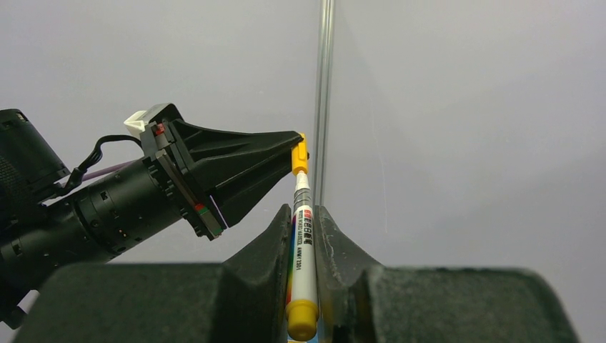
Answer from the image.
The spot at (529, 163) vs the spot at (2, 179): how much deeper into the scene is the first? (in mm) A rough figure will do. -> about 402 millimeters
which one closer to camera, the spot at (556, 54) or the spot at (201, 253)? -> the spot at (556, 54)
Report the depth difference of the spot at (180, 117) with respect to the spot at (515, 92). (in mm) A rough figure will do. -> about -278 millimeters
